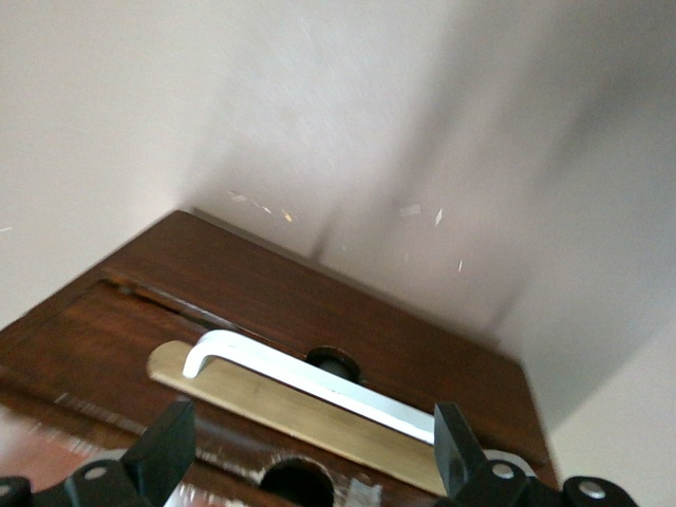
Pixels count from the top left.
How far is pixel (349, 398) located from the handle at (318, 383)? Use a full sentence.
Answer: The segment joining pixel (349, 398) and the handle at (318, 383) has a length of 1.8 centimetres.
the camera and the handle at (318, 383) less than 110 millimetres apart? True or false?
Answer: False
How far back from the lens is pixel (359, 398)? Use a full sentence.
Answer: From where the picture was taken, pixel (359, 398) is about 21.5 centimetres away.
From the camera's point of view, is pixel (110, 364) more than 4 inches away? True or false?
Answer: True
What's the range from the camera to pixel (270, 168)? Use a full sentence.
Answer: Along the camera's viewing axis, pixel (270, 168) is 32.8 centimetres out.
